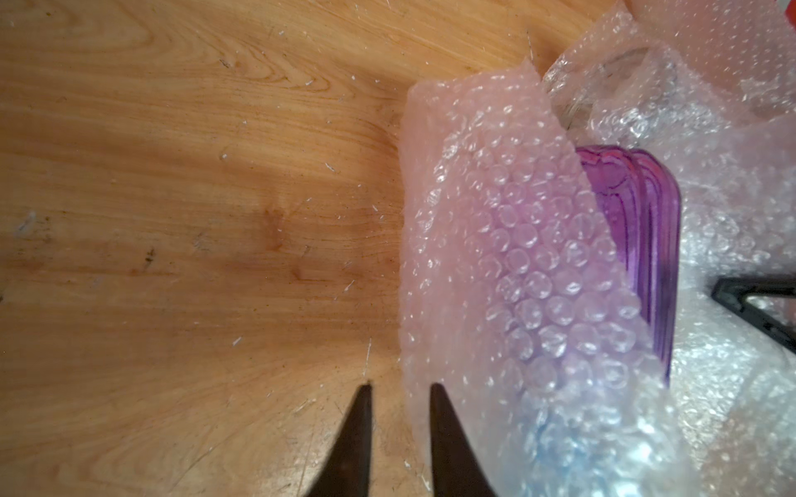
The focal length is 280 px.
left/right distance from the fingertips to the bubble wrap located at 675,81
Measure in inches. Right: 7.3in.
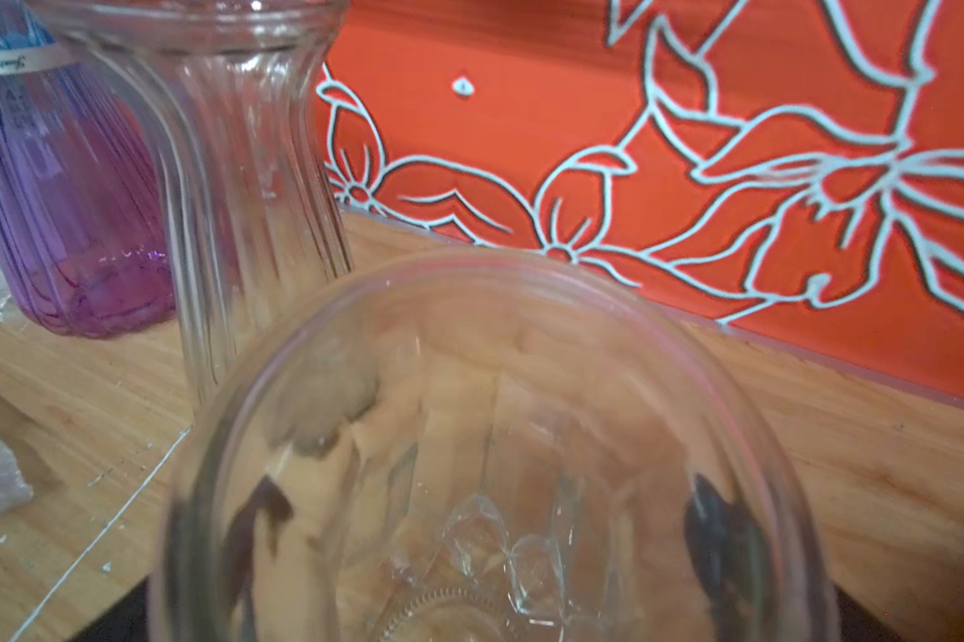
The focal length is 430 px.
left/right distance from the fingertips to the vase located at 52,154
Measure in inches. Left: 10.5in.
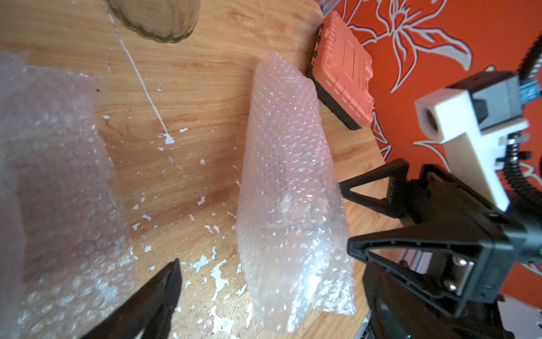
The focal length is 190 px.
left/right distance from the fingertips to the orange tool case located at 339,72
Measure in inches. Right: 5.6in.
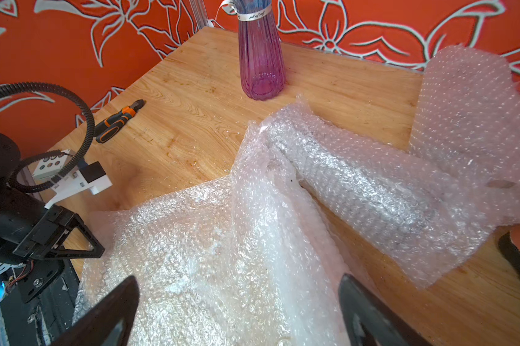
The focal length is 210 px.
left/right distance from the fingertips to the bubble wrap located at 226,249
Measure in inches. Left: 0.9in.
